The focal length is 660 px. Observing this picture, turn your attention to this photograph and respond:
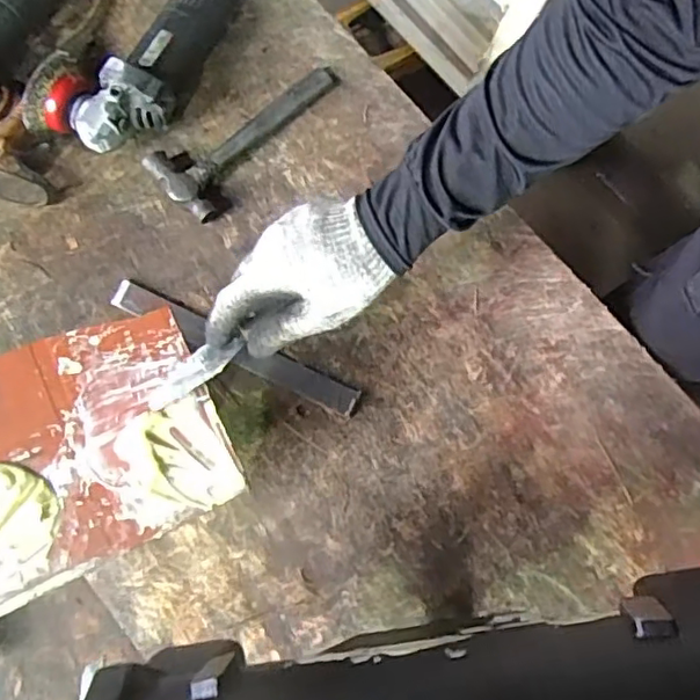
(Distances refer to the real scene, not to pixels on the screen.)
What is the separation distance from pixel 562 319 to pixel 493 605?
11.74 inches

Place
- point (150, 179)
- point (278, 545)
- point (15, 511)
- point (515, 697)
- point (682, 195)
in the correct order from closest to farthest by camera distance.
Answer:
point (515, 697)
point (15, 511)
point (278, 545)
point (150, 179)
point (682, 195)

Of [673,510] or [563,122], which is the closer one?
[563,122]

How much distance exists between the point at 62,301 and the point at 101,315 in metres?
0.043

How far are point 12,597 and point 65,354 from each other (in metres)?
0.172

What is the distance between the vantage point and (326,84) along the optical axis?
739 millimetres

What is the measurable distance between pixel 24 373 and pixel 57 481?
0.277 ft

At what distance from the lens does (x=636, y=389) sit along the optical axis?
699 mm

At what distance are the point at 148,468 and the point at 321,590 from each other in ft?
0.806

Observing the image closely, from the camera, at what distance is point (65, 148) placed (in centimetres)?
71.7

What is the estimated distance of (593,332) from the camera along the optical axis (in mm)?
707

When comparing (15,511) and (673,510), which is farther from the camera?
(673,510)

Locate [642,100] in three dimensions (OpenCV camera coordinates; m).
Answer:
(0.168, -0.143, 0.374)

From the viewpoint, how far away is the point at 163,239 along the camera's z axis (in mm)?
696

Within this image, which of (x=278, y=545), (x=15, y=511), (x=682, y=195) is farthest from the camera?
(x=682, y=195)

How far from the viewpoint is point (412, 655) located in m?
0.399

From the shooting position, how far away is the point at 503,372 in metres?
0.695

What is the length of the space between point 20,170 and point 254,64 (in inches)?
11.07

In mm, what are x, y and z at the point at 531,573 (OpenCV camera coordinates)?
(178, 218, 664)

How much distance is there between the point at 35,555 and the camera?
46.7 cm

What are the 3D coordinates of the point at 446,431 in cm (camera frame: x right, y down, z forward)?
(9.9, 8.3, 68.2)

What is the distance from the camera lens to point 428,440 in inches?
26.69
